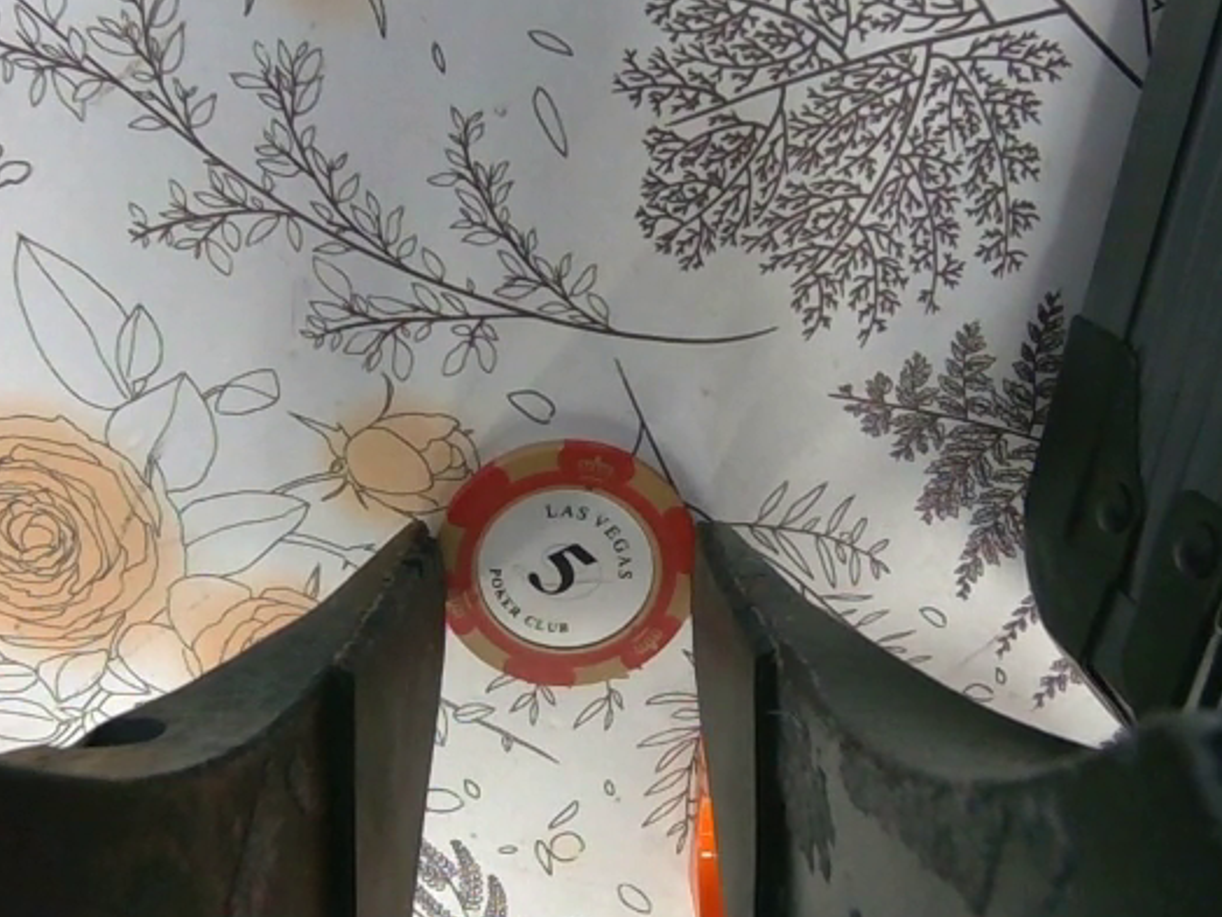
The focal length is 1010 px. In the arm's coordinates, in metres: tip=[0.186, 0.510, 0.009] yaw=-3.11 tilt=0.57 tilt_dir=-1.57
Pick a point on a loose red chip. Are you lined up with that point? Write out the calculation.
Loose red chip: at (567, 591)
Spot straight below the gripper: (568, 546)
Error right in the picture ≈ 0.000 m
Error up in the picture ≈ -0.008 m
Picture right, in the arm's axes = (cos(yaw), sin(yaw)) = (cos(-3.11), sin(-3.11)) = (-1.000, -0.032)
Picture up, in the arm's axes = (-sin(yaw), cos(yaw)) = (0.032, -1.000)
Move = error right · picture right + error up · picture up = 0.000 · (-1.000, -0.032) + (-0.008) · (0.032, -1.000) = (0.000, 0.008) m
Goal = tip + move = (0.186, 0.510) + (0.000, 0.008) = (0.186, 0.518) m
Distance to move = √(0.000² + 0.008²) = 0.008 m
Lined up (within 0.02 m)? 0.008 < 0.02, so yes
